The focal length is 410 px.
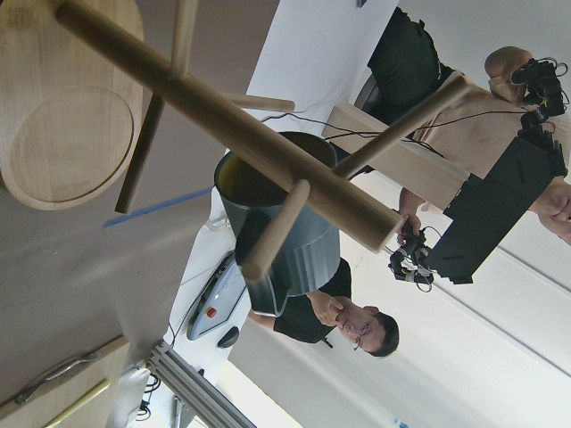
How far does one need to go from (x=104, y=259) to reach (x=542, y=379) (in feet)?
8.65

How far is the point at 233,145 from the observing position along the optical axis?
25.0 cm

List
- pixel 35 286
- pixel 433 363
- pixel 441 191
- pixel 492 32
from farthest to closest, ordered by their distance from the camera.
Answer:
pixel 433 363, pixel 492 32, pixel 441 191, pixel 35 286

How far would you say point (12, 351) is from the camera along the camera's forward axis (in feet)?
1.60

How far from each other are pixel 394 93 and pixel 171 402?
53.61 inches

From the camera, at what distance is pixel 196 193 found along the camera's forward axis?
618mm

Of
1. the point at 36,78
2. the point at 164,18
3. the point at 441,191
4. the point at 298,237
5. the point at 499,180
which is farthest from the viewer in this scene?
the point at 441,191

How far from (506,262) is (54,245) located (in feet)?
7.74

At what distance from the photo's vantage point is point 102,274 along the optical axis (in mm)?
546

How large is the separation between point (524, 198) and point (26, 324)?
1.00 meters

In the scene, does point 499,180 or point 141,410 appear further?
point 141,410

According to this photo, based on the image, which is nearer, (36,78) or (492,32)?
(36,78)

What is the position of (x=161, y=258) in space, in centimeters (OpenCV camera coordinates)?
(-19.3, 6.5, 64.5)

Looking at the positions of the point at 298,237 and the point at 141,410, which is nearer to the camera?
the point at 298,237

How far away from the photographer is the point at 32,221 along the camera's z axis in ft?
1.32

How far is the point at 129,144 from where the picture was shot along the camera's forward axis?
0.44 m

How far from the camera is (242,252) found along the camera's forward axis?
248mm

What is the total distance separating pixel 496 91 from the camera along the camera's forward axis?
4.544ft

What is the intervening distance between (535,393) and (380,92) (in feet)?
6.79

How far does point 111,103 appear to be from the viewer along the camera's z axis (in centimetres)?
38.9

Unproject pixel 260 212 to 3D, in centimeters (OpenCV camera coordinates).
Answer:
(-1.6, -0.2, 25.5)

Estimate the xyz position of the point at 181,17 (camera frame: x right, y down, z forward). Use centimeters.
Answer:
(-5.4, -10.4, 21.6)

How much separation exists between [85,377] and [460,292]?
2301mm
